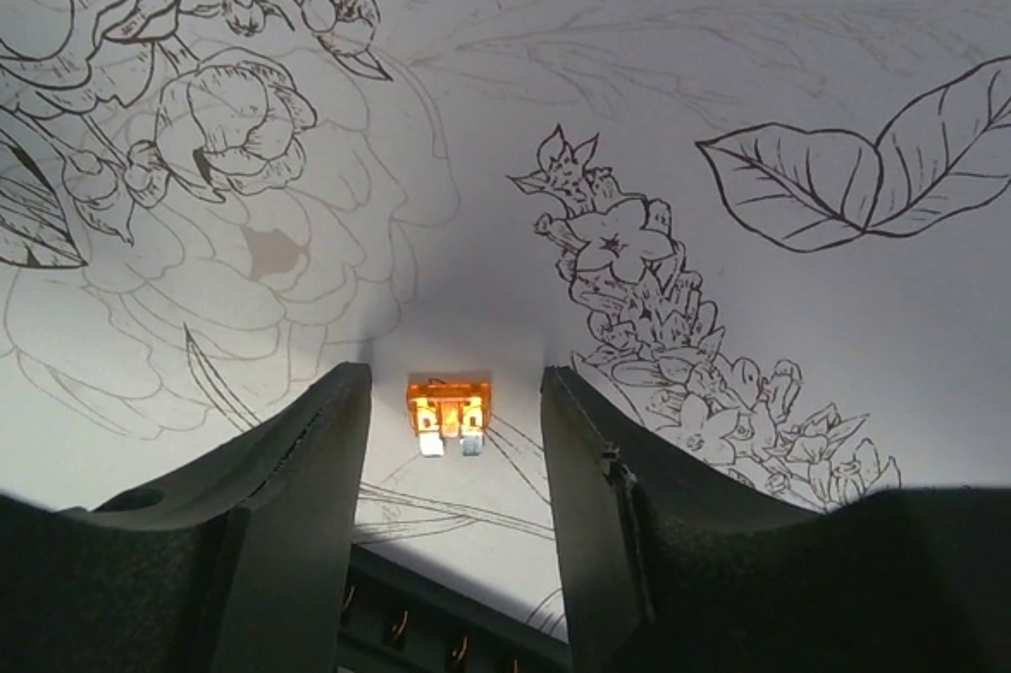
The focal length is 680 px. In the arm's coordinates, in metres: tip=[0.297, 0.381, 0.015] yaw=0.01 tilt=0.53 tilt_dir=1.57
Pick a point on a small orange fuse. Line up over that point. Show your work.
Small orange fuse: pixel (446, 407)
Going straight down, the gripper lands at: (440, 370)
Error right in the picture ≈ 0.002 m
Error up in the picture ≈ -0.008 m
Picture right, in the arm's axes = (cos(yaw), sin(yaw)) = (cos(0.01), sin(0.01)) = (1.000, 0.010)
Picture up, in the arm's axes = (-sin(yaw), cos(yaw)) = (-0.010, 1.000)
Move = error right × picture right + error up × picture up = 0.002 × (1.000, 0.010) + (-0.008) × (-0.010, 1.000) = (0.002, -0.008) m
Target = tip + move = (0.297, 0.381) + (0.002, -0.008) = (0.299, 0.373) m
Distance to move = √(0.002² + (-0.008)²) = 0.008 m
Lined up already (within 0.02 m)? 0.008 < 0.02, so yes
